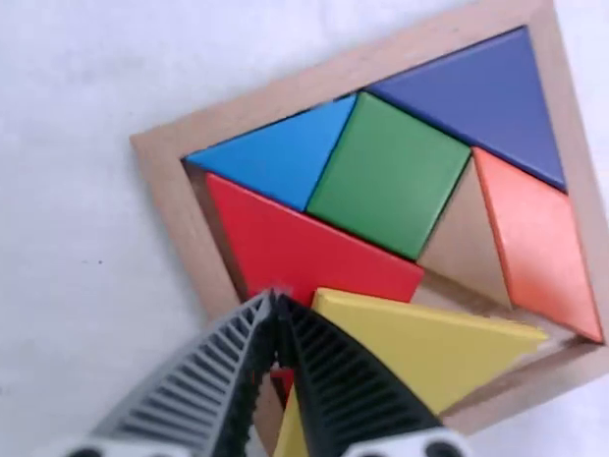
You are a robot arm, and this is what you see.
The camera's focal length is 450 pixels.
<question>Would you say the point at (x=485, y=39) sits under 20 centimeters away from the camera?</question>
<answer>Yep</answer>
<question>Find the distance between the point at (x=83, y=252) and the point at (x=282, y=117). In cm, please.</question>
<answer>6.2 centimeters</answer>
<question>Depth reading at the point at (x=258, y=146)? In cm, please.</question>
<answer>11.4 centimeters</answer>
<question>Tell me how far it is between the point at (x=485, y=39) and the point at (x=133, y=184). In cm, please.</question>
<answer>9.7 centimeters</answer>
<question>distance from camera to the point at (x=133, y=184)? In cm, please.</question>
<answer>11.5 centimeters</answer>
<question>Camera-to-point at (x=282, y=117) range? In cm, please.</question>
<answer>11.3 centimeters</answer>
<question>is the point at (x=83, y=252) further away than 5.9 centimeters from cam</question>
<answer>Yep</answer>
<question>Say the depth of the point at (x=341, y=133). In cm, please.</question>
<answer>11.6 centimeters</answer>
